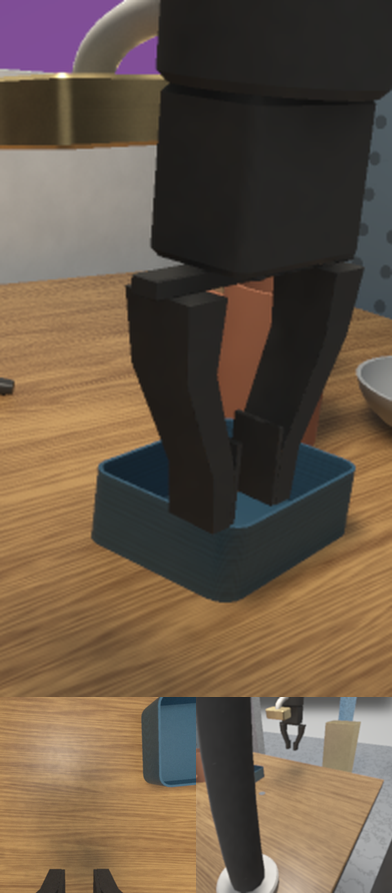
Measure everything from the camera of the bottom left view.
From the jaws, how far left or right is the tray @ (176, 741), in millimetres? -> Something like 112mm right.
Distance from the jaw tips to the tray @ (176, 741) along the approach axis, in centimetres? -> Roughly 10cm ahead of the tips.
